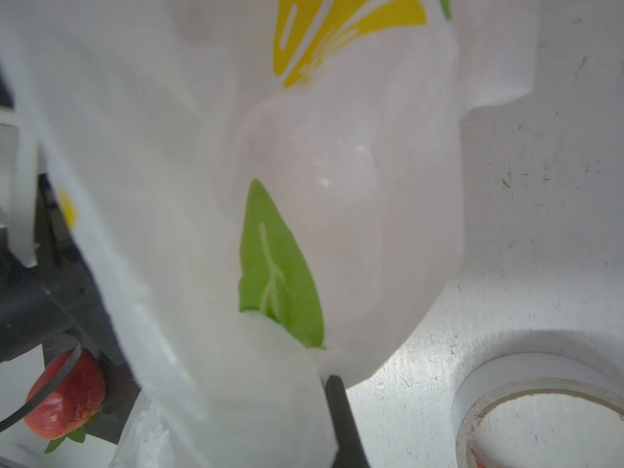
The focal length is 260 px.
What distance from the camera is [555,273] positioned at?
0.445ft

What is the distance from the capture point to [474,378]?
0.489 feet

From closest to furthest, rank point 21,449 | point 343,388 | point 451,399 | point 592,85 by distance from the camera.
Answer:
point 343,388 < point 592,85 < point 451,399 < point 21,449

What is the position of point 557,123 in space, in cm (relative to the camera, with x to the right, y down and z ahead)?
(11.9, -5.1, 13.1)

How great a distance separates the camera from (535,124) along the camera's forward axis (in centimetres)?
13.4

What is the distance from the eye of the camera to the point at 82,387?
23.4 cm

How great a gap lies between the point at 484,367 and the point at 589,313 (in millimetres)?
56

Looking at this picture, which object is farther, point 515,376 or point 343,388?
point 515,376

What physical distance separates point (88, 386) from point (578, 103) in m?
0.401

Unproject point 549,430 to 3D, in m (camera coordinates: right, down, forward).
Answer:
(0.128, 0.100, 0.140)

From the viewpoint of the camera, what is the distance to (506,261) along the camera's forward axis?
0.143 meters

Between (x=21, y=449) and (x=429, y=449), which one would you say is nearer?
(x=429, y=449)

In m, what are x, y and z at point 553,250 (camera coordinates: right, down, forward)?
(0.123, 0.008, 0.135)

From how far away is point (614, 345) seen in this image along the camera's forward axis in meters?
0.129

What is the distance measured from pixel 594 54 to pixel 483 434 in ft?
0.627

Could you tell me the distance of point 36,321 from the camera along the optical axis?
119mm

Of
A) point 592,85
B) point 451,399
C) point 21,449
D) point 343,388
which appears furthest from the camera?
point 21,449

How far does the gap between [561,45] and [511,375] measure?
0.153 m

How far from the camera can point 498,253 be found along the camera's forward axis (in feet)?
0.473

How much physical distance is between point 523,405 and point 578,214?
100 mm

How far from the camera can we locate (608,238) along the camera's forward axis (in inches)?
5.00

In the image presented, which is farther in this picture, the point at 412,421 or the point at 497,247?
the point at 412,421

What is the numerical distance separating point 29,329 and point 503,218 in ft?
0.790
